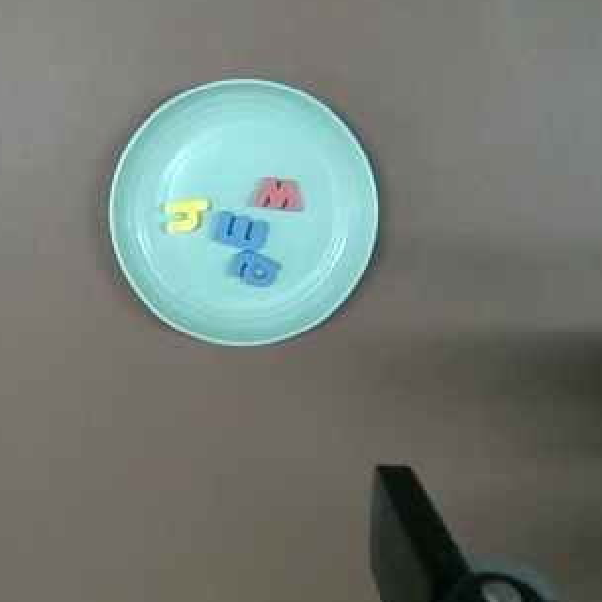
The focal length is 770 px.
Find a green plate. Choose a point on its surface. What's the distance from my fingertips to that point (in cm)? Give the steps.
Where the fingertips would meet: pixel (149, 503), depth ≈ 16.4 cm
Green plate: pixel (211, 146), depth ≈ 58.6 cm
Forward = object depth - fingertip depth = 58.6 - 16.4 = 42.2 cm
Right of the fingertips ≈ 2.1 cm
Down from the fingertips ≈ -11.5 cm
Distance = √(forward² + right² + down²) = √(42.2² + 2.1² + (-11.5)²) = 43.8 cm
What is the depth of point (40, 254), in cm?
60.4
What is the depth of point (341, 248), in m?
0.580
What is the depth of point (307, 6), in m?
0.582
